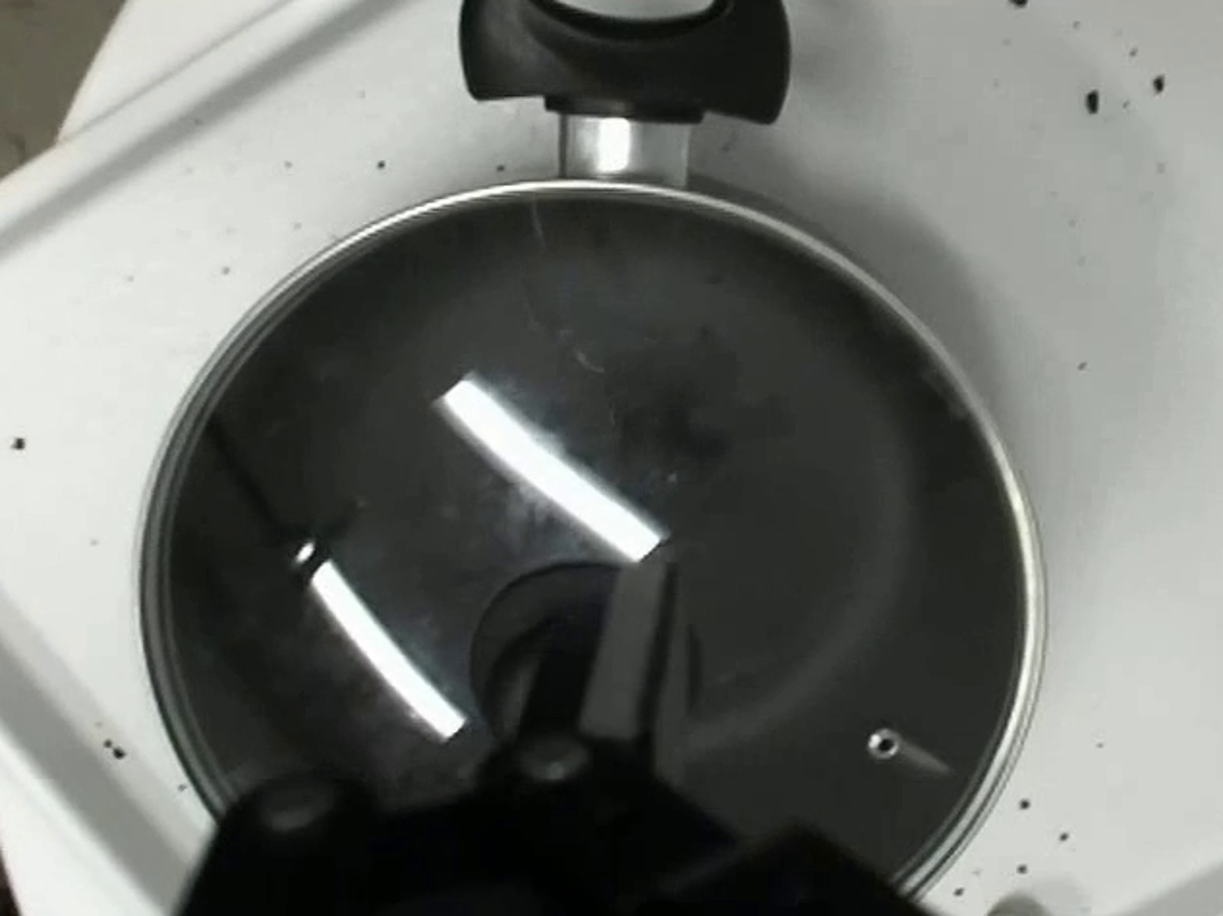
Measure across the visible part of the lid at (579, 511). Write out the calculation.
Physical size ≈ 26.0 cm
Opposite edges: (164, 467), (1032, 561)
Size in the image = √((1032 - 164)² + (561 - 467)²) = 873 px
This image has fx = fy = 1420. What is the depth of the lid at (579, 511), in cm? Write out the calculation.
Distance = focal length × physical size / size in the image = 1420 × 26.0 / 873 = 42.3 cm
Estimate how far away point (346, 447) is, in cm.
45.8
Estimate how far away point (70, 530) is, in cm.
51.3
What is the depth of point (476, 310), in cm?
44.1
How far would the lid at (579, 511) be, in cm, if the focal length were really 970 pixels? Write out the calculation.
Distance = focal length × physical size / size in the image = 970 × 26.0 / 873 = 28.9 cm
